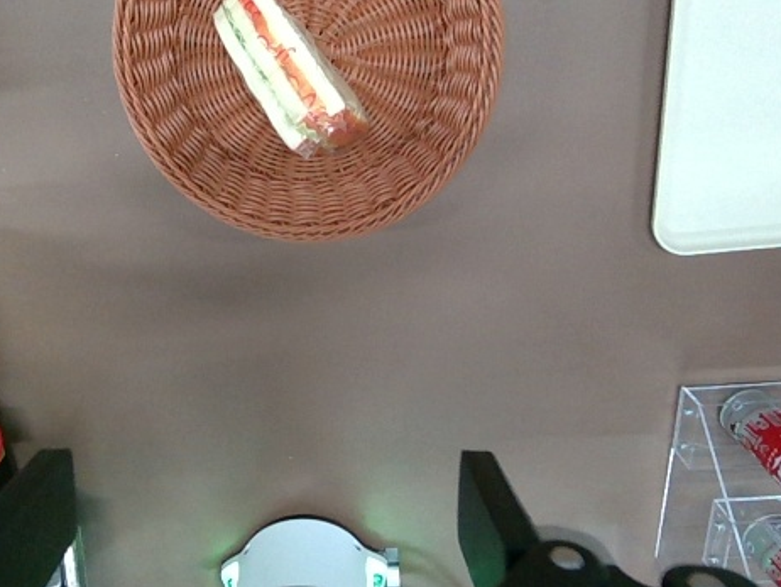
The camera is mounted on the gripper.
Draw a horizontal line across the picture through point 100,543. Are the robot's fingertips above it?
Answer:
yes
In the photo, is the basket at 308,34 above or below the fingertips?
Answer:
above
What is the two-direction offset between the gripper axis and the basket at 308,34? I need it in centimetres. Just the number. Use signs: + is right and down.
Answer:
0.5, -15.7
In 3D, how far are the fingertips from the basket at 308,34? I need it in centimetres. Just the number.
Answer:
38.9
